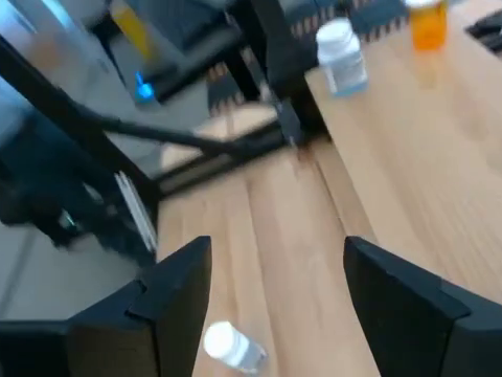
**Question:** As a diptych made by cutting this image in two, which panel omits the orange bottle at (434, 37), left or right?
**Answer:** left

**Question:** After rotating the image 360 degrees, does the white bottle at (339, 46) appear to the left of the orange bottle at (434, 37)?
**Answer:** yes

